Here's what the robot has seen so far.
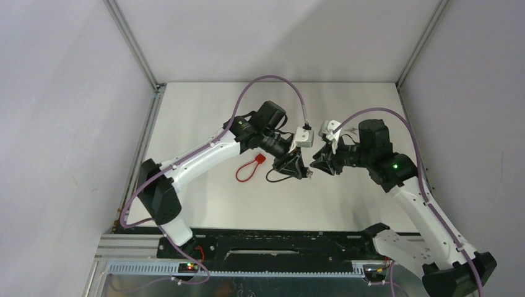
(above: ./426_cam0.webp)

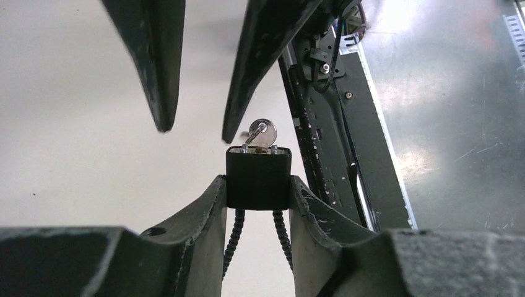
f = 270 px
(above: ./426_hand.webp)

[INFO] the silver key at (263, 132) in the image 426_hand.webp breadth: 14 mm
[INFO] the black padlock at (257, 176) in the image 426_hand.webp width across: 32 mm
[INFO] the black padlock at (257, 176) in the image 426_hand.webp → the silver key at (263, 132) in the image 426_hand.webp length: 22 mm
